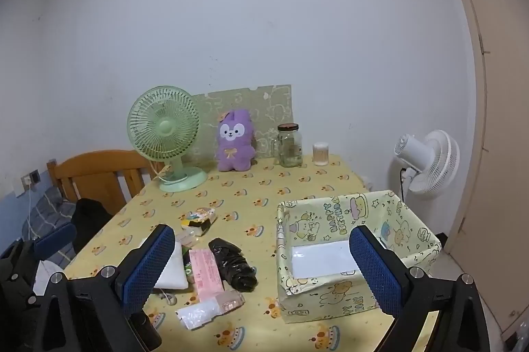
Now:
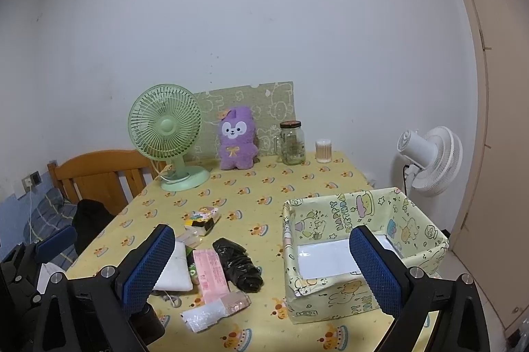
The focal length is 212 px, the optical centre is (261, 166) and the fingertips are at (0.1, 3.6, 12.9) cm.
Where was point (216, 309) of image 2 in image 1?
[210, 307]
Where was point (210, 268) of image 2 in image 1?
[205, 267]
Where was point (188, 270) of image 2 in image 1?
[184, 269]
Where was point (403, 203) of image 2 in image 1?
[396, 206]
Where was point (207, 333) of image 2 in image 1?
[202, 330]
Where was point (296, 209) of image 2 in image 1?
[290, 210]
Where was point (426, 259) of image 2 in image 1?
[418, 262]
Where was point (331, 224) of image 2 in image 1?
[325, 226]
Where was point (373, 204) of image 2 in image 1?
[367, 206]
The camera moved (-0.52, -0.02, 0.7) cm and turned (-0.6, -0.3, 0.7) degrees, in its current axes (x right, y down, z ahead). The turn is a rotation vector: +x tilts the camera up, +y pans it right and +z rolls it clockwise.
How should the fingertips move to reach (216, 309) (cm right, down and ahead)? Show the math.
Same point in image 1: (210, 307)
Lens distortion: too large to triangulate
Depth ≈ 22.4 cm
Right of the camera ≈ -5.9 cm
Down from the camera ≈ 18.5 cm
From the fingertips = (right, down, depth) − fingertips = (-5.9, 18.5, 22.4) − (0.1, 3.6, 12.9) = (-6.0, 14.9, 9.5) cm
Is that point where the fingertips would close? no
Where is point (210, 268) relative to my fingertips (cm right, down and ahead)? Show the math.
Same point in image 1: (205, 267)
Lens distortion: too large to triangulate
Depth ≈ 28.4 cm
Right of the camera ≈ -7.6 cm
Down from the camera ≈ 15.2 cm
From the fingertips = (right, down, depth) − fingertips = (-7.6, 15.2, 28.4) − (0.1, 3.6, 12.9) = (-7.7, 11.6, 15.5) cm
Is that point where the fingertips would close? no
